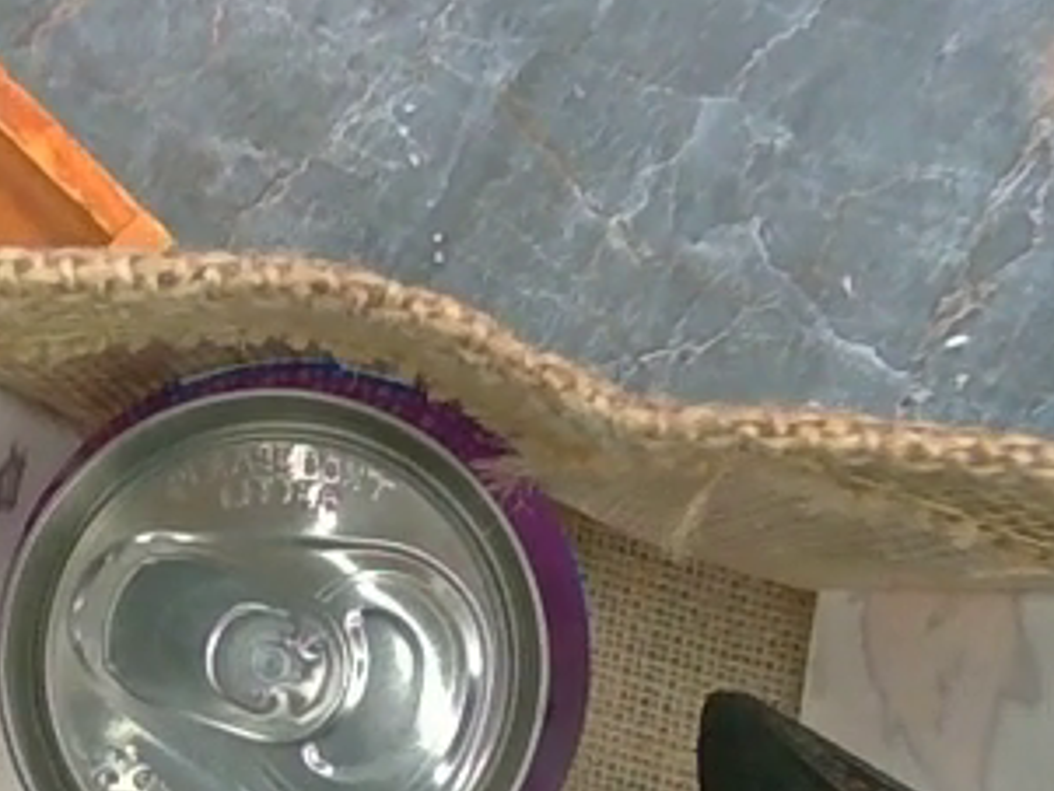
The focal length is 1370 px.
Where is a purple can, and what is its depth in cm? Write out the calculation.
Pixel: (299, 642)
Endpoints: (23, 551), (566, 768)
Size in pixels = sqrt((566 - 23)^2 + (768 - 551)^2) = 585 px
Real size ≈ 5.8 cm
Distance = focal length * real size / size in pixels = 1370 * 5.8 / 585 = 13.6 cm
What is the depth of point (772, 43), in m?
0.251
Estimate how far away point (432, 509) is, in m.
0.130
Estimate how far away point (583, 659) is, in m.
0.139
